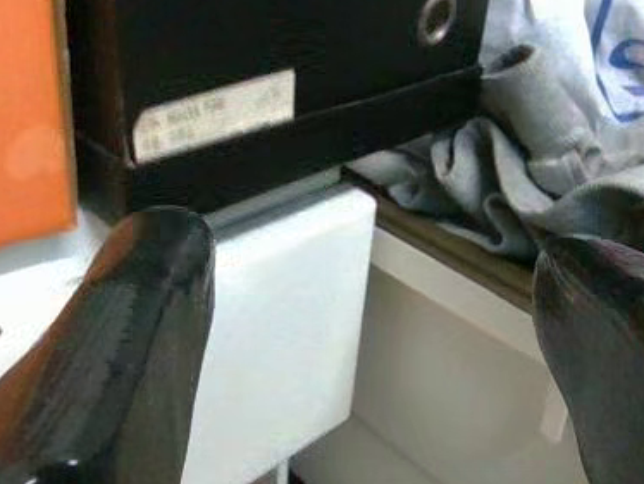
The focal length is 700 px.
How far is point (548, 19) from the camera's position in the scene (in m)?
0.411

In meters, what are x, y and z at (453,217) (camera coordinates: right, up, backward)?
(0.074, 0.014, -0.395)

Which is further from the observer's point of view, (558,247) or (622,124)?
(622,124)

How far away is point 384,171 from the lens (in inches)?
15.91

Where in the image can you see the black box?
(276,21)

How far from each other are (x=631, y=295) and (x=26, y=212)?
0.223 metres

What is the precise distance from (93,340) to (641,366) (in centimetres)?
5.5

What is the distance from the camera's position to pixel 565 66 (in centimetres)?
41.3

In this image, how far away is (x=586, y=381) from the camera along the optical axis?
88 mm

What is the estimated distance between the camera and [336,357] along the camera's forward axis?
40.6cm

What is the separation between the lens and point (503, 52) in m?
0.411

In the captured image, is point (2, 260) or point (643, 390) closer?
point (643, 390)

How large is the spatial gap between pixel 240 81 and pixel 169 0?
44mm

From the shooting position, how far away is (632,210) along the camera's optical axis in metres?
0.307

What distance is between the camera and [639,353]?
0.073 m

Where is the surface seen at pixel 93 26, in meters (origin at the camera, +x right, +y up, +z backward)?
(-0.073, 0.069, -0.223)

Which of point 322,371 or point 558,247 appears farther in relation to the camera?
point 322,371

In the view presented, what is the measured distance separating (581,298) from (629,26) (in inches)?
16.08
